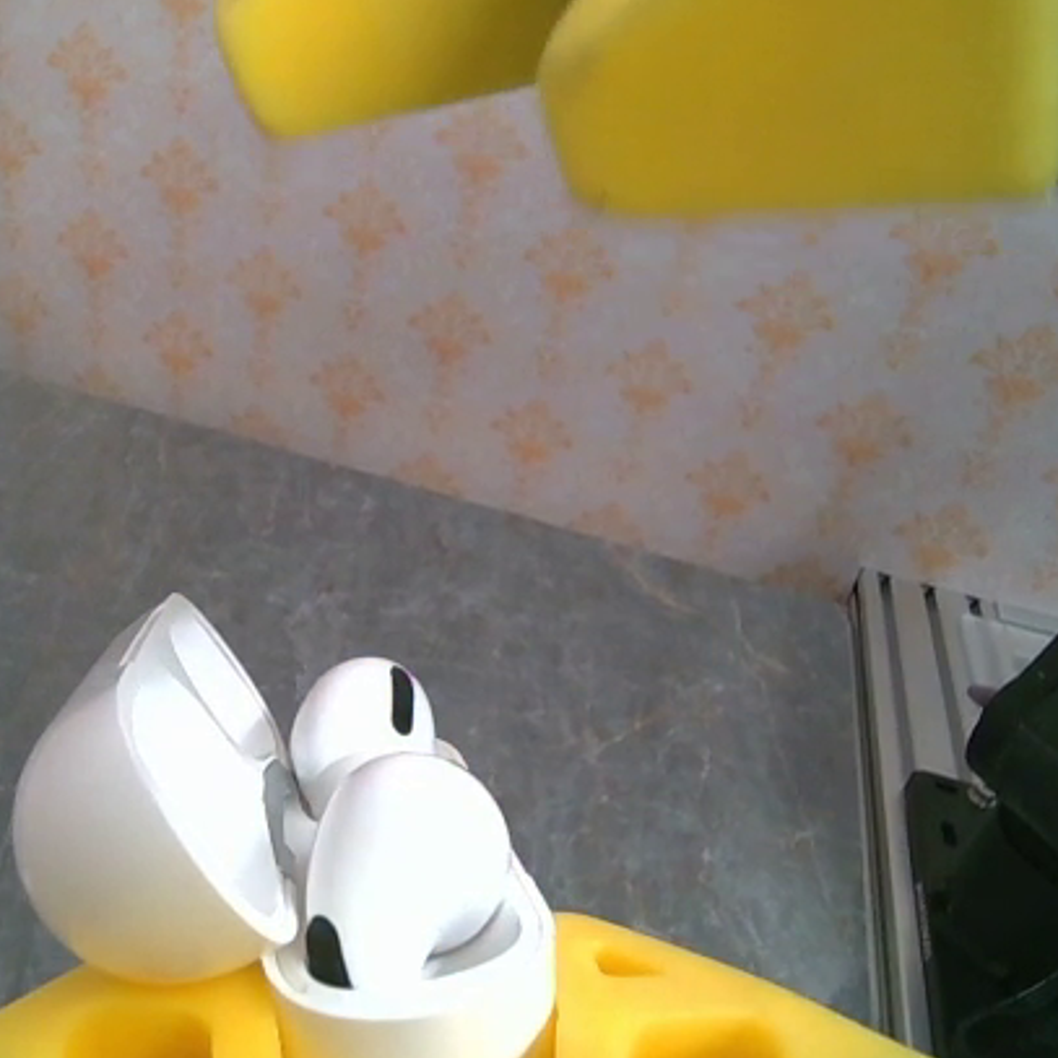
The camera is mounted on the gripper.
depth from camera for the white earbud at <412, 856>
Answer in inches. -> 2.8 in
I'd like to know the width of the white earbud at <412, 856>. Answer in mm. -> 14 mm
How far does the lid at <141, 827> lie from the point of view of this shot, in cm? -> 6.2 cm
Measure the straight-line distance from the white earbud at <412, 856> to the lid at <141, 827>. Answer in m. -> 0.020 m
